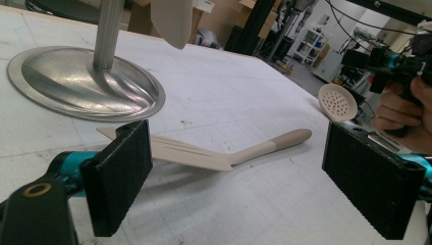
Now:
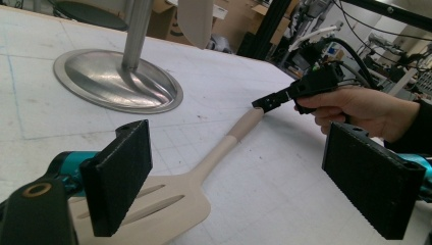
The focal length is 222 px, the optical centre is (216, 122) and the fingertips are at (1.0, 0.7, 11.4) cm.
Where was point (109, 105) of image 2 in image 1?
[76, 113]
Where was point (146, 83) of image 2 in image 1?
[122, 84]
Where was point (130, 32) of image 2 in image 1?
[101, 27]
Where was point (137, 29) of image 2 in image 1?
[108, 24]
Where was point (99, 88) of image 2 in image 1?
[64, 92]
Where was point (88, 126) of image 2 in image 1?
[47, 141]
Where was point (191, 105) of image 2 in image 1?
[174, 109]
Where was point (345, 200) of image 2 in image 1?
[344, 205]
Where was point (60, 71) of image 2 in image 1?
[15, 74]
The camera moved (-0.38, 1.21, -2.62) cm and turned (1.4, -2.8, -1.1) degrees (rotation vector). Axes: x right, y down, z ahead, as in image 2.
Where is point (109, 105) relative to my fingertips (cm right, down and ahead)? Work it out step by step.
In image 1: (76, 113)
Lens distortion: small
Without the rotation = (76, 113) rotated by (-1.4, 2.8, 1.1) degrees = (91, 116)
Parallax in x = 91 - 109 = -18 px
Pixels from centre = 91 - 216 = -125 px
Depth = (focal length · move right - pixels from centre · move ahead) / parallax = (222 · (-0.38) - (-125) · (-2.62)) / (-18) = (-84.36 - 327.5) / (-18) = -411.86 / (-18) = 22.9 cm
Right of the camera = (x - centre x) · depth / focal length = (109 - 216) · 22.9 / 222 = -11.0 cm
Down from the camera = (y - centre y) · depth / focal length = (105 - 122) · 22.9 / 222 = -1.8 cm
Offset = (right, down, depth) - fingertips = (-11.0, -1.8, 22.9) - (1.0, 0.7, 11.4) = (-12.0, -2.5, 11.5) cm
Between the fingers? no
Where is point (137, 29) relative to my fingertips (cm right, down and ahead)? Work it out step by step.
In image 1: (108, 24)
Lens distortion: small
Without the rotation = (108, 24) rotated by (-1.4, 2.8, 1.1) degrees = (124, 31)
Parallax in x = 124 - 137 = -13 px
Pixels from centre = 124 - 216 = -92 px
Depth = (focal length · move right - pixels from centre · move ahead) / parallax = (222 · (-0.38) - (-92) · (-2.62)) / (-13) = (-84.36 - 241.04) / (-13) = -325.4 / (-13) = 25.0 cm
Right of the camera ≈ -9.0 cm
Down from the camera ≈ -10.6 cm
Offset = (right, down, depth) - fingertips = (-9.0, -10.6, 25.0) - (1.0, 0.7, 11.4) = (-10.0, -11.3, 13.6) cm
Between the fingers? no
